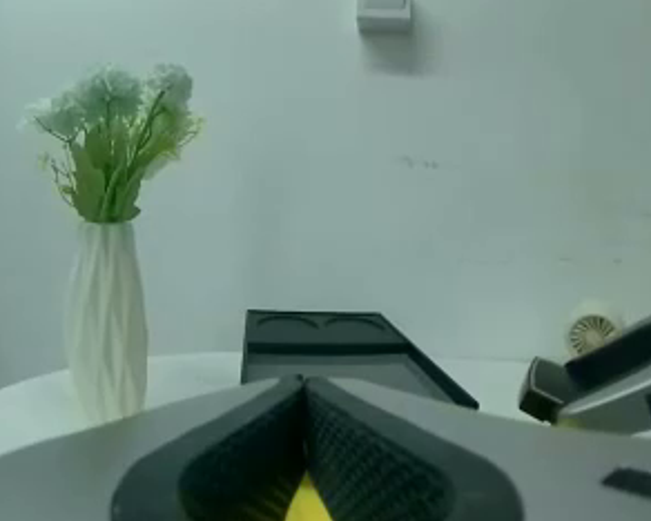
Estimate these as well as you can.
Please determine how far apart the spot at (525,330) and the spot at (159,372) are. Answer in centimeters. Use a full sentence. A straight line from the spot at (525,330) to the spot at (159,372) would be 58.3 centimeters long.
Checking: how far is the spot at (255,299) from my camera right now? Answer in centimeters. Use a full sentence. Seen from the camera, the spot at (255,299) lies at a depth of 59.2 centimeters.
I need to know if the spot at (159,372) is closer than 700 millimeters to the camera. yes
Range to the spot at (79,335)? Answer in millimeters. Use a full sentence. The depth of the spot at (79,335) is 243 millimeters.
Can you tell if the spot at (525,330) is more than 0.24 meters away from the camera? yes
